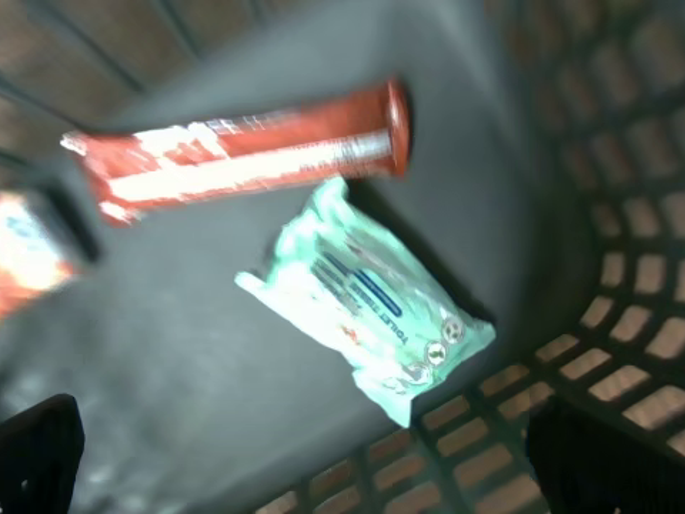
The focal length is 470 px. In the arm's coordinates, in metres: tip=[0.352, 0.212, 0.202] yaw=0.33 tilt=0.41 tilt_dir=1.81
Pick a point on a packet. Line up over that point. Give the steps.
Packet: at (197, 162)
Where the gripper would land: (291, 300)
Offset right in the picture: about -0.052 m
Offset up in the picture: about 0.077 m
Picture right, in the arm's axes = (cos(yaw), sin(yaw)) = (cos(0.33), sin(0.33)) = (0.946, 0.324)
Picture up, in the arm's axes = (-sin(yaw), cos(yaw)) = (-0.324, 0.946)
Move = offset right * picture right + offset up * picture up = -0.052 * (0.946, 0.324) + 0.077 * (-0.324, 0.946) = (-0.074, 0.056) m
Target = tip + move = (0.352, 0.212) + (-0.074, 0.056) = (0.278, 0.268) m
Length of the move = sqrt((-0.074)^2 + 0.056^2) = 0.093 m
Lined up before moving (within 0.02 m)? 0.093 >= 0.02, so no
